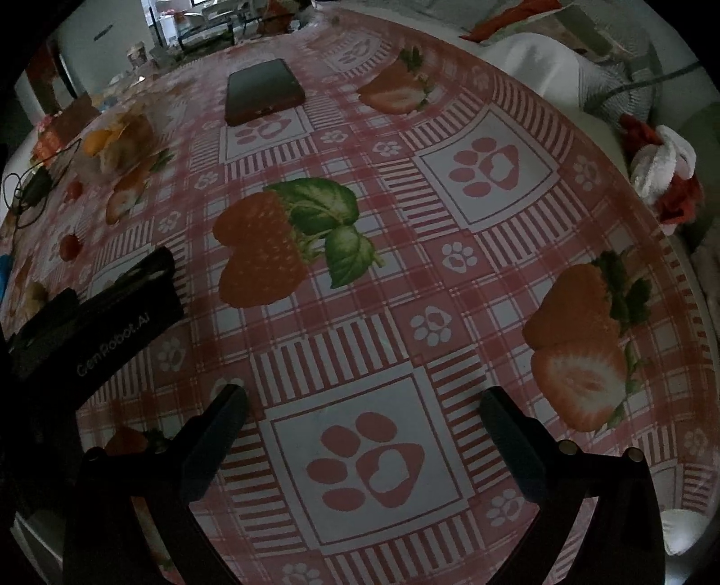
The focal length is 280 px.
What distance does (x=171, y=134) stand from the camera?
193 mm

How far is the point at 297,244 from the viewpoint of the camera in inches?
5.42

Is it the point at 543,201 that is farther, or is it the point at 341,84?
the point at 341,84

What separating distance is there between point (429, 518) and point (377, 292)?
0.346 feet

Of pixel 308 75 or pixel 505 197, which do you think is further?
pixel 308 75

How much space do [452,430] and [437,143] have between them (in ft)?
0.566

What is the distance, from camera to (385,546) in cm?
8.6

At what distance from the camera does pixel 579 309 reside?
109mm

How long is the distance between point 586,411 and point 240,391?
16.3 centimetres

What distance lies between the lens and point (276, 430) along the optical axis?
0.106 metres

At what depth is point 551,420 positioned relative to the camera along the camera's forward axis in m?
0.103

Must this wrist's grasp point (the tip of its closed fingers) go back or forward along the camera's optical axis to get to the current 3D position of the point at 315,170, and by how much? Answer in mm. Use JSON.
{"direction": "forward", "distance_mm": 29}

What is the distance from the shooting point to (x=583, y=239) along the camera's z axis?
107 millimetres

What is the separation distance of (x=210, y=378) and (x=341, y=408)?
0.205ft

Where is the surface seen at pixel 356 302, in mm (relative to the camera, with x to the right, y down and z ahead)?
(-3, -3, 126)

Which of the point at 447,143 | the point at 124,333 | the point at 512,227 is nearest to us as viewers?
the point at 124,333

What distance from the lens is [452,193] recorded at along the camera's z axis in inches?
5.82

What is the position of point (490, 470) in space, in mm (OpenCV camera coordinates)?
(56, 71, 97)

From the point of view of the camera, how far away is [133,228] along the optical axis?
0.480 feet

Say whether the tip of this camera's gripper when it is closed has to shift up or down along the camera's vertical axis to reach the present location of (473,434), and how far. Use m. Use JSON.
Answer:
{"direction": "down", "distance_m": 0.018}

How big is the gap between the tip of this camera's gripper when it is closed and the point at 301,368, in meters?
0.032

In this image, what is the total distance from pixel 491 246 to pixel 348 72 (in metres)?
0.246

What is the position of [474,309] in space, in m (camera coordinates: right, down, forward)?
(0.053, 0.001, 0.124)

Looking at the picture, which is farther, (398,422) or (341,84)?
(341,84)

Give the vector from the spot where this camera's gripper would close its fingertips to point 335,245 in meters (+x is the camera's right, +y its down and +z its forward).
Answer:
(-0.015, -0.068, 0.008)

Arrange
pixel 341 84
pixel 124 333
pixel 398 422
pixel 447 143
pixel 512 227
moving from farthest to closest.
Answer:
pixel 341 84, pixel 447 143, pixel 512 227, pixel 398 422, pixel 124 333

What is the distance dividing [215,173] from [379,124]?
12.6cm
